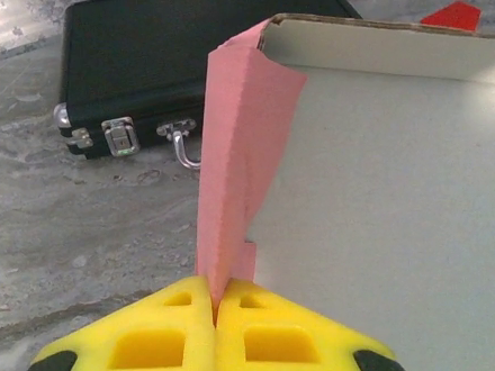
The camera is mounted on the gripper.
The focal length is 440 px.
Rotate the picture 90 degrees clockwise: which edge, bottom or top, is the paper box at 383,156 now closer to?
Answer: bottom
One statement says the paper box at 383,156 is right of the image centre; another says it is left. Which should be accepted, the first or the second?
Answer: the first
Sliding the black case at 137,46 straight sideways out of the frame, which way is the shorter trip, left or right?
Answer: left
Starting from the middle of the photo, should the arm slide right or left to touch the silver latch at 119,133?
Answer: left
